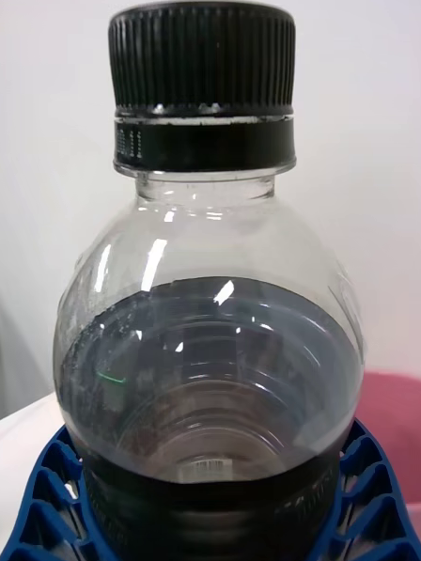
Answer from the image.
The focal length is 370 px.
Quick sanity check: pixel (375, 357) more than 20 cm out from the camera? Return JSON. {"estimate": true}
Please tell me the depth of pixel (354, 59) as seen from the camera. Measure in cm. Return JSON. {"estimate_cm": 32.4}
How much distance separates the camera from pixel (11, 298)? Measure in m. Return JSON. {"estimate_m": 1.078}
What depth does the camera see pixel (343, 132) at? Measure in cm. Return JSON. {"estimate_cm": 34.5}
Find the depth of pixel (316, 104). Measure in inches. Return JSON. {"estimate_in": 14.0}
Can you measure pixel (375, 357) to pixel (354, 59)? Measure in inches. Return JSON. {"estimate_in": 11.3}
